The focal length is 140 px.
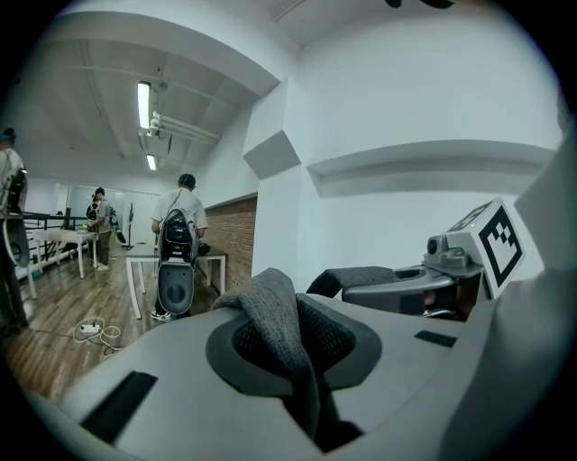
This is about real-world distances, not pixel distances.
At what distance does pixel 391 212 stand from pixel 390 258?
0.216 meters

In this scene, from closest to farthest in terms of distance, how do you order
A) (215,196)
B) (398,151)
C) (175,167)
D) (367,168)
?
1. (398,151)
2. (367,168)
3. (215,196)
4. (175,167)

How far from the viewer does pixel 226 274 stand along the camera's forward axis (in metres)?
1.841

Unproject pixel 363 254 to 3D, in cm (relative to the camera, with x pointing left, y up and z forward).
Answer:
(-37.9, -12.8, 64.2)

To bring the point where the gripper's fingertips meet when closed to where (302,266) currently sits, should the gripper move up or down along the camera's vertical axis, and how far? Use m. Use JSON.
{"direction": "down", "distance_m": 0.148}

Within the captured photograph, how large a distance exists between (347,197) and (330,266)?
404 millimetres

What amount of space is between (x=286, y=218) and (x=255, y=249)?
14.82 inches

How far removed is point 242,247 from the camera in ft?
5.101

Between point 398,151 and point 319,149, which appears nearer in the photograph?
point 398,151

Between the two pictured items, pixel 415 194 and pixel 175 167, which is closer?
pixel 415 194

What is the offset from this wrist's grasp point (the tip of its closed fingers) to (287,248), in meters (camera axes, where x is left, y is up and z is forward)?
(0.020, -0.056, 0.642)

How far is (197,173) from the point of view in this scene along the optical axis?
11.720 feet

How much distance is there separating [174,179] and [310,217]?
6.325 meters

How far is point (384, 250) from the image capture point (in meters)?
0.572

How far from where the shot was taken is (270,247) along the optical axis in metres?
0.861

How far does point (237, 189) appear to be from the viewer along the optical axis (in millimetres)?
1399

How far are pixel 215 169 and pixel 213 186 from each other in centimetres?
31.8

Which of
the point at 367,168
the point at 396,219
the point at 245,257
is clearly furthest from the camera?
the point at 245,257

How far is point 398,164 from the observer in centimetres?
52.2

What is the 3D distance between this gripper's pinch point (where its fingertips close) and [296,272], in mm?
615

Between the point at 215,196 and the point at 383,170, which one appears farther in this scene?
the point at 215,196

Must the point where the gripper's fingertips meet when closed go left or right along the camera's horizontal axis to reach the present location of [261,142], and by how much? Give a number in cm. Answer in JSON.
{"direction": "left", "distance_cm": 17.1}

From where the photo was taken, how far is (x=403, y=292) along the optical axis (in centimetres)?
8.8

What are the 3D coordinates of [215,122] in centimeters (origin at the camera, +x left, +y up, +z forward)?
(150.9, 218.9, 216.3)

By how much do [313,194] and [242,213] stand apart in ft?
3.547

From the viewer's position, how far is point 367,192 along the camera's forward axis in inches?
25.24

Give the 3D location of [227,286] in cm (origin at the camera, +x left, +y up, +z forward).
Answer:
(90.3, -84.8, 182.7)
